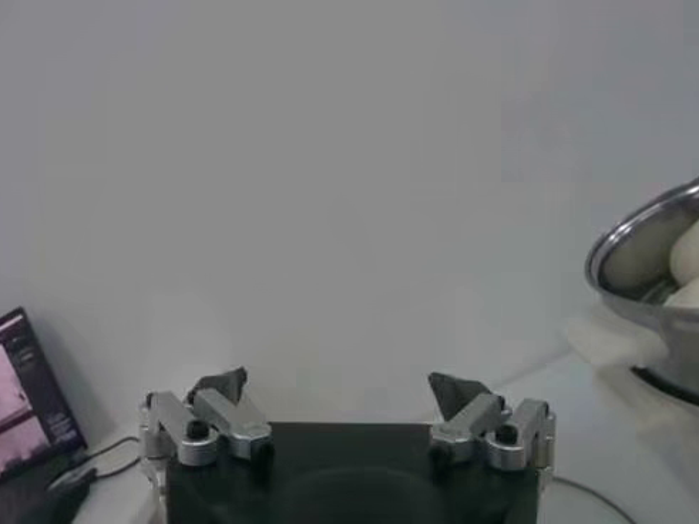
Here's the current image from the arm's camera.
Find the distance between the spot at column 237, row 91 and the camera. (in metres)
0.660 metres
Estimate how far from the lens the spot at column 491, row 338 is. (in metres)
0.703 metres
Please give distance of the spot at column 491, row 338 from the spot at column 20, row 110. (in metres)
0.794 metres
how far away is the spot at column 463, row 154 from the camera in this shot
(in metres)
0.657 metres
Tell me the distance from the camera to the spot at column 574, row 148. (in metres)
0.647 metres
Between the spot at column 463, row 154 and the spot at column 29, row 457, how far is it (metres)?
0.835 metres
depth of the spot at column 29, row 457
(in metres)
0.734 metres
